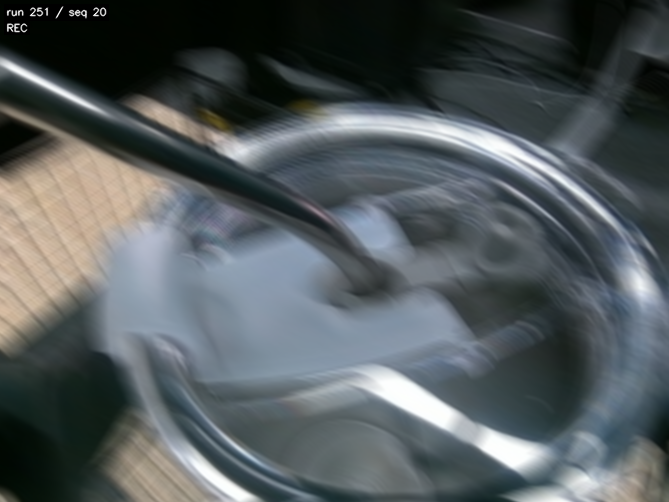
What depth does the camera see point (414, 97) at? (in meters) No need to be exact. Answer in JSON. {"value_m": 1.7}
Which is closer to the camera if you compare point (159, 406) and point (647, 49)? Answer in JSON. {"value": "point (159, 406)"}
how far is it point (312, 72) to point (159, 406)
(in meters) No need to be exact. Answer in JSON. {"value_m": 1.8}
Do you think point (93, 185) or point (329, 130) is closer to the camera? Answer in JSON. {"value": "point (329, 130)"}
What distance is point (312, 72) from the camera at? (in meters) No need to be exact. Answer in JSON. {"value_m": 1.7}
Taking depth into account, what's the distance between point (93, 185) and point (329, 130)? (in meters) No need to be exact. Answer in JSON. {"value_m": 0.4}
